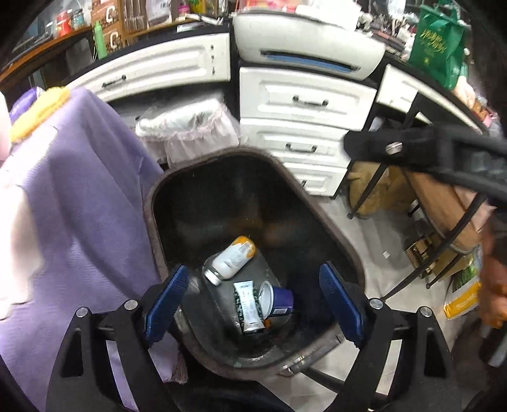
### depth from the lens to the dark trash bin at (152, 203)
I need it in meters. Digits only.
0.243

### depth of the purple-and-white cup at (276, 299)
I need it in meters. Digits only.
0.386

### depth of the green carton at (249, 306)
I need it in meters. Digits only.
0.395

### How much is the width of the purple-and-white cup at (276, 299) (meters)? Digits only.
0.073

